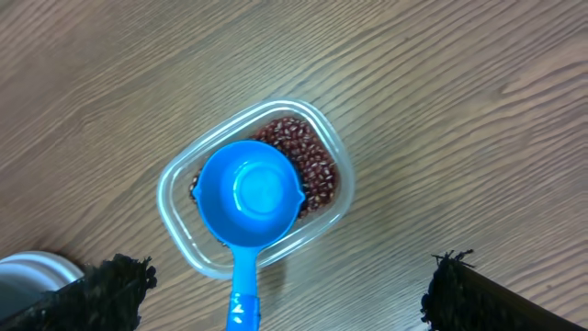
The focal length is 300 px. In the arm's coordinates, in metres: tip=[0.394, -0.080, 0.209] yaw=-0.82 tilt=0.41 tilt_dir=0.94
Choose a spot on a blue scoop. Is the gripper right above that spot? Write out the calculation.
Blue scoop: at (248, 194)
Spot straight below the gripper: (307, 200)
Gap right in the image ≈ -0.054 m
Gap up in the image ≈ 0.004 m
Image right, in the arm's axes = (cos(yaw), sin(yaw)) = (cos(-0.82), sin(-0.82)) = (0.682, -0.731)
Image up, in the arm's axes = (-sin(yaw), cos(yaw)) = (0.731, 0.682)
Move = gap right × image right + gap up × image up = -0.054 × (0.682, -0.731) + 0.004 × (0.731, 0.682) = (-0.034, 0.042) m
Goal = tip + move = (0.394, -0.080) + (-0.034, 0.042) = (0.360, -0.038) m
Length of the move = √((-0.034)² + 0.042²) = 0.054 m
Lined up (within 0.02 m)? 0.054 ≥ 0.02, so no
